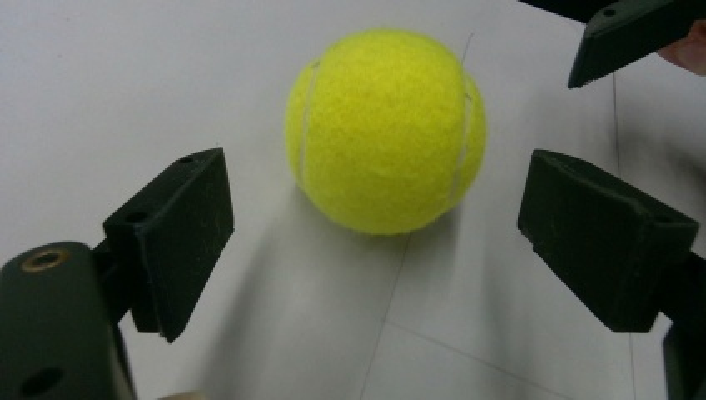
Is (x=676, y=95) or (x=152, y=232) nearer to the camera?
(x=152, y=232)

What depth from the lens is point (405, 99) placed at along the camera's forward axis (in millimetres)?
93

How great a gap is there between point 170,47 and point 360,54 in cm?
12.5

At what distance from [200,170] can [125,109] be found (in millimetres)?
103

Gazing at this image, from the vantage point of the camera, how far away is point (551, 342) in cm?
13.2

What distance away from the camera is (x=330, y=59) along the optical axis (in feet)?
0.331

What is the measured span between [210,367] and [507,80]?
0.681ft

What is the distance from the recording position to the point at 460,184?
0.354 feet

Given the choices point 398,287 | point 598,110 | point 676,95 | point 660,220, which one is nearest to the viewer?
point 660,220

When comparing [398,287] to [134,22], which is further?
[134,22]

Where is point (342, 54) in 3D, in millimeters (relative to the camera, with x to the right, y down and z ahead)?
(-3, -41, 100)

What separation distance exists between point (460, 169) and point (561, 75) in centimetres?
17.1

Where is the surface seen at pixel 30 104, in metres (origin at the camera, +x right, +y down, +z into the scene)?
(-0.130, -0.039, 0.145)

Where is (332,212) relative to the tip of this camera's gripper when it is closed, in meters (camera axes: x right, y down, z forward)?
(-0.011, 0.008, 0.006)

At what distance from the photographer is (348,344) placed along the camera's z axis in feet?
0.392

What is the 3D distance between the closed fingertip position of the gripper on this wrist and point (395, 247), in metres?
0.042

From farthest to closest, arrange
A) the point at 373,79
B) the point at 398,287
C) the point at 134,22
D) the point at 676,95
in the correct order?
the point at 676,95, the point at 134,22, the point at 398,287, the point at 373,79

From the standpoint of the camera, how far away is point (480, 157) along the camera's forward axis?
0.365ft

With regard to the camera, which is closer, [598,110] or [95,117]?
[95,117]

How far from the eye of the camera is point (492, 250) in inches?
5.85

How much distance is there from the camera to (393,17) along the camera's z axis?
0.226 meters

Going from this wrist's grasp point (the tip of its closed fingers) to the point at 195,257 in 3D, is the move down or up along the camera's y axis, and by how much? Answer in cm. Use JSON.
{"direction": "down", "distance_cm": 1.7}

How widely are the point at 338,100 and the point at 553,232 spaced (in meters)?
0.060

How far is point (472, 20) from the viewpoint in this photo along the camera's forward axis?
24.0cm

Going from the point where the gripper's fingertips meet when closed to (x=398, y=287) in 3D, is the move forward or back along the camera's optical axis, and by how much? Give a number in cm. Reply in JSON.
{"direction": "forward", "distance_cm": 2.5}

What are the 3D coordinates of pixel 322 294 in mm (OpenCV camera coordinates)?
(-11, 33, 126)

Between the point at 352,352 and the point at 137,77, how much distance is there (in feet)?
0.493
